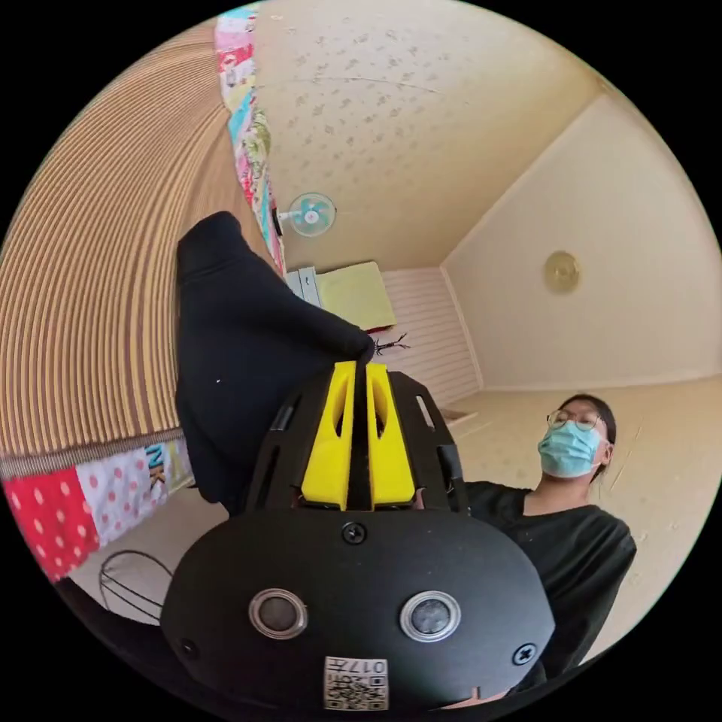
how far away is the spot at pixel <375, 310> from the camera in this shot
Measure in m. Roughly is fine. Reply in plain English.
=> Maybe 2.9 m.
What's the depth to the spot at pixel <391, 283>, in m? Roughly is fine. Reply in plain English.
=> 3.5 m.
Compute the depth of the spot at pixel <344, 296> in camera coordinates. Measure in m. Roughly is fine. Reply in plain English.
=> About 2.9 m.
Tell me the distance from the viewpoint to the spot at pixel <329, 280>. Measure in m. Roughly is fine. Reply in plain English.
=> Its depth is about 2.9 m.
